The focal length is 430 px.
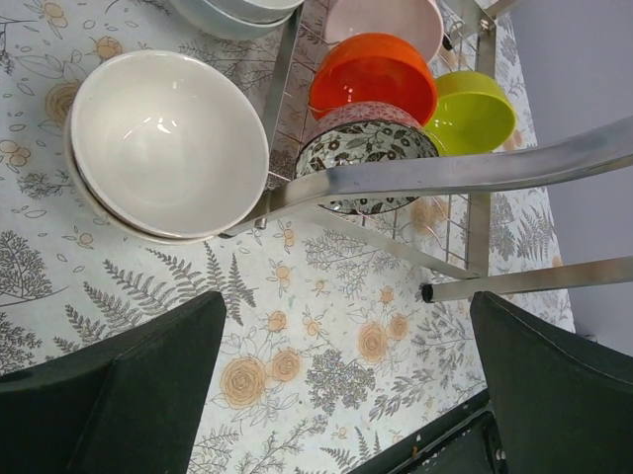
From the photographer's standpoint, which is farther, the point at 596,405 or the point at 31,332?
the point at 31,332

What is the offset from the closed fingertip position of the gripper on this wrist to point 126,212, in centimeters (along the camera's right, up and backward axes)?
(-11.5, 3.3, -9.3)

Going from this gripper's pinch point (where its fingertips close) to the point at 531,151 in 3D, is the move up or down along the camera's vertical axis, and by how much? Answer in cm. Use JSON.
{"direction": "up", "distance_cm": 6.3}

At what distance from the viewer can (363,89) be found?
0.385 metres

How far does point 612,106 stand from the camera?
69.4cm

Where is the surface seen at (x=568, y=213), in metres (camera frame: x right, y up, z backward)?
(0.484, 0.045, -0.772)

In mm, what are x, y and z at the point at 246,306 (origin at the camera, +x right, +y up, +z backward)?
(-58, -59, -364)

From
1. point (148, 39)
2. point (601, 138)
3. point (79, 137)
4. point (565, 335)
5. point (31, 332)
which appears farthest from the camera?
point (148, 39)

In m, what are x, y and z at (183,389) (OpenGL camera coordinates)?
(-0.035, -0.040, -0.115)

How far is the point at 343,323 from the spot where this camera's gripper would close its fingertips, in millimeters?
279

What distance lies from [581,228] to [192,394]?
0.834 m

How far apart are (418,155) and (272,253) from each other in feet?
0.504

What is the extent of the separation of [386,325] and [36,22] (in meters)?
0.388

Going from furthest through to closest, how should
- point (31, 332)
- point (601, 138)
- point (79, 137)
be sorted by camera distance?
point (31, 332), point (79, 137), point (601, 138)

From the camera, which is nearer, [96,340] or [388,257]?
[96,340]

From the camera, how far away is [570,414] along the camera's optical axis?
0.077m

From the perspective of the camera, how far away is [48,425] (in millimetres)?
67

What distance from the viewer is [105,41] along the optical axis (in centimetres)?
33.4

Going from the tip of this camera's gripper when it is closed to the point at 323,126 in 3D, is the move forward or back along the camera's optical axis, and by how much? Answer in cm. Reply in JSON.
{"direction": "forward", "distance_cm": 16.2}

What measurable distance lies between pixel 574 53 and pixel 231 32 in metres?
0.688

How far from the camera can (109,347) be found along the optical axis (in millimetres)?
96

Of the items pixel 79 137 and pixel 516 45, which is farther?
pixel 516 45

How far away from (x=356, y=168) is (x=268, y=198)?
7.8 centimetres

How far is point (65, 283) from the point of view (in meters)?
0.293

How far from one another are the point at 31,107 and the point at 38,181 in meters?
0.050

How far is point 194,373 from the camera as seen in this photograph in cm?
12.3

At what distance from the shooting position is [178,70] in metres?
0.275
